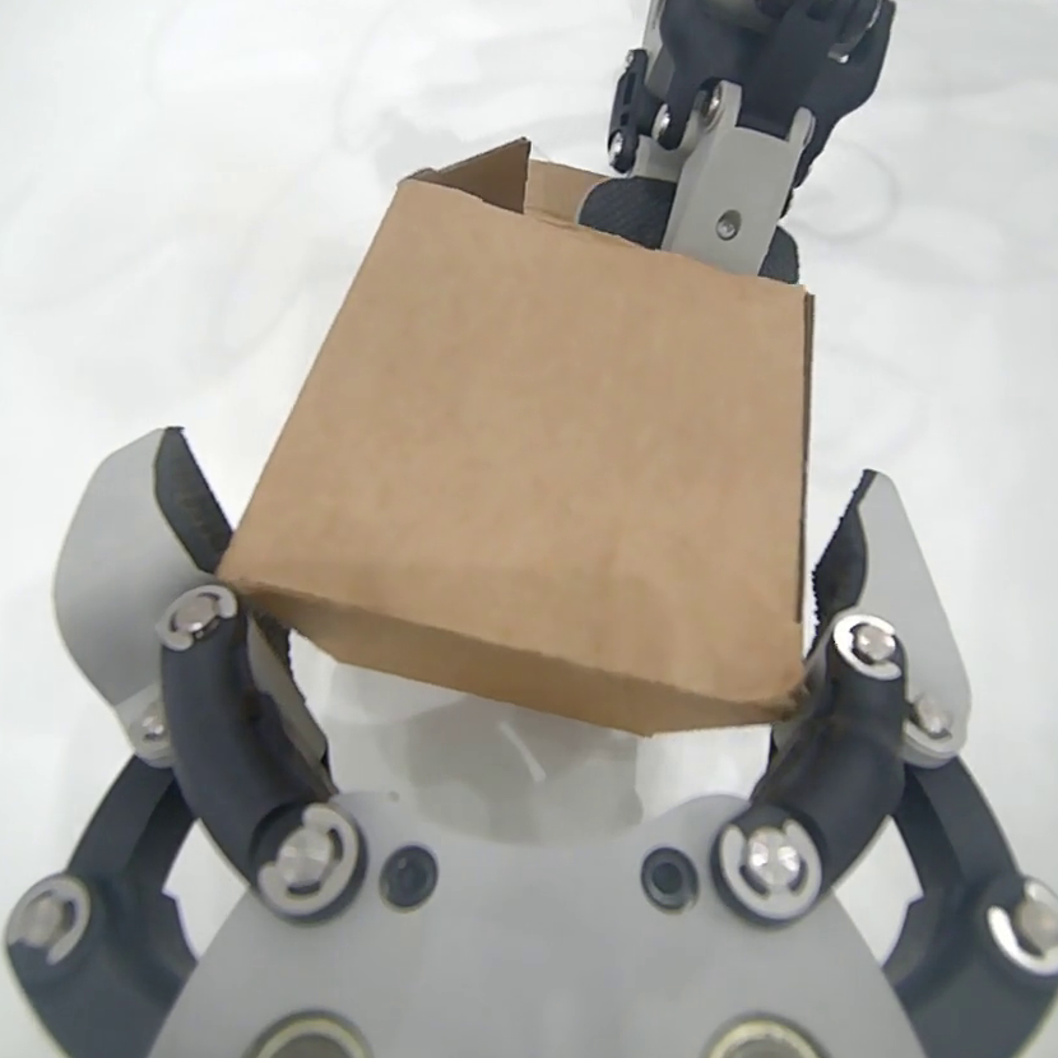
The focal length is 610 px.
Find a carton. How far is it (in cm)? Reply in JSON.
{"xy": [544, 479], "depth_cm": 9.0}
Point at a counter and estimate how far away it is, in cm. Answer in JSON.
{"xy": [22, 209], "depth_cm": 19.9}
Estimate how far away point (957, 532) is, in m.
0.19
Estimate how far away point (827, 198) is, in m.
0.25
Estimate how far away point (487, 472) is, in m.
0.09
